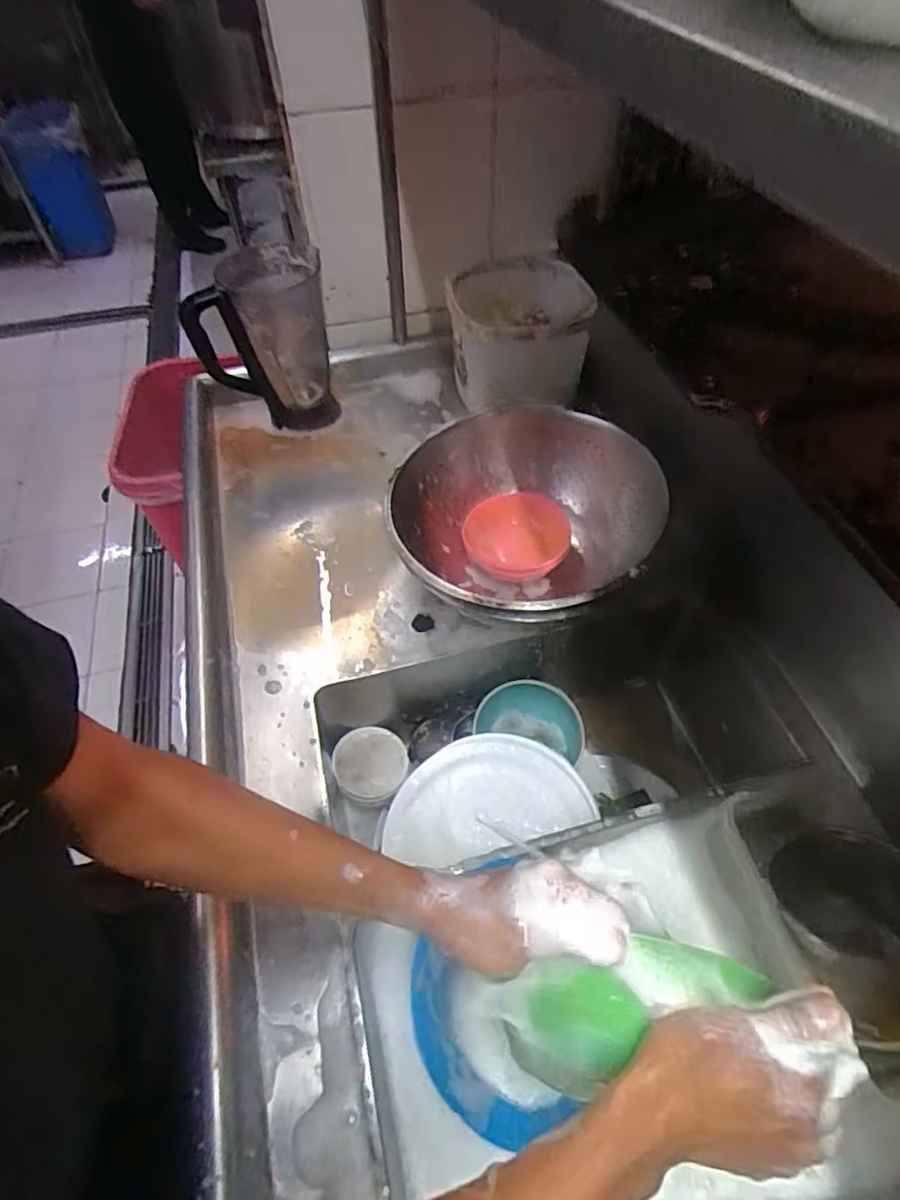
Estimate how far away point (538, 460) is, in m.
0.724
